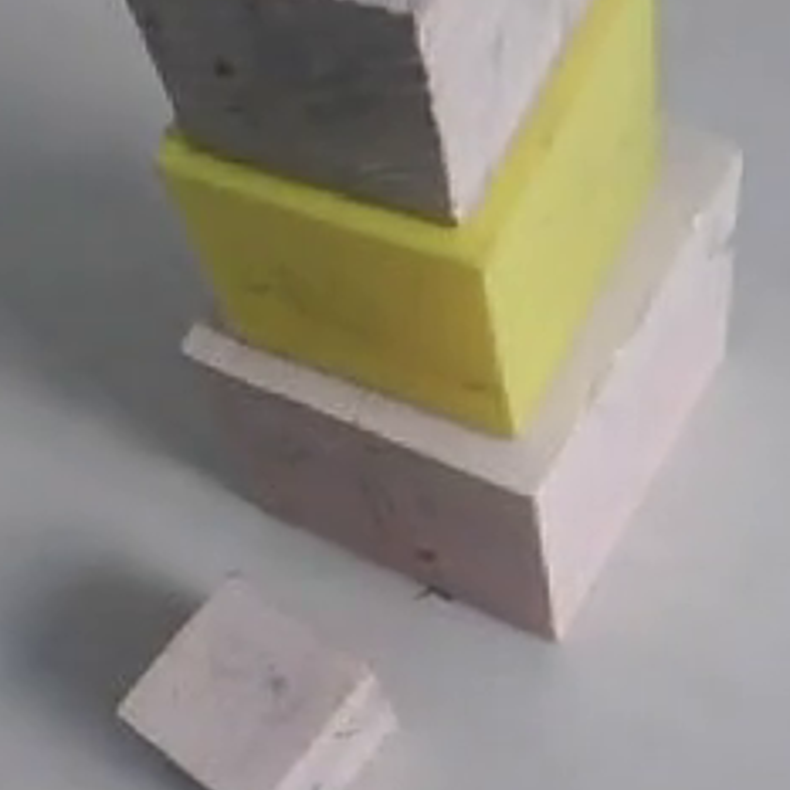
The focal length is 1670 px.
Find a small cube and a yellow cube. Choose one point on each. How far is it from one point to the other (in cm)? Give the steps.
Small cube: pixel (272, 717), depth ≈ 34.1 cm
Yellow cube: pixel (445, 317), depth ≈ 27.2 cm
Offset in the image plane ≈ 7.4 cm
Depth offset = 34.1 - 27.2 = 6.9 cm
Total distance = √(offset in the image plane² + depth offset²) = √(7.4² + 6.9²) = 10.1 cm
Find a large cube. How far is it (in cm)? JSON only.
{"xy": [506, 527], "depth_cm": 32.1}
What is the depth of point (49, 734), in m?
0.397
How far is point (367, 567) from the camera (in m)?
0.391
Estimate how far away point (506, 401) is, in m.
0.291
